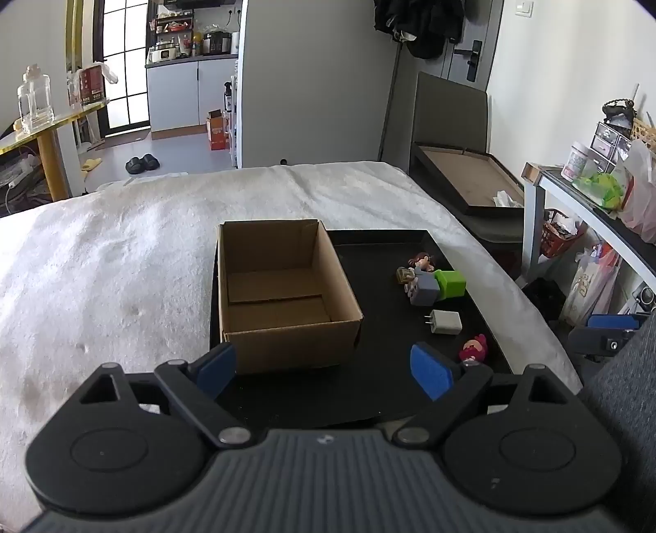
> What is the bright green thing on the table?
It is a small green block.
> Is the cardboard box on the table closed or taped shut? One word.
Open
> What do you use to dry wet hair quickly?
A hair dryer
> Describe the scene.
A black gripper with blue fingertips faces a table covered with a pale cloth. On it, an open cardboard box and several small objects sit in a black tray. Behind are a grey chair, a cluttered side table and a kitchen area.
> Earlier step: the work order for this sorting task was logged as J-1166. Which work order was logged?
J-1166
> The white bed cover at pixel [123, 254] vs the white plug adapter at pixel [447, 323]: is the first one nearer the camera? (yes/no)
no
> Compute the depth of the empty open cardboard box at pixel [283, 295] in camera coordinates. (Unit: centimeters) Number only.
44.8
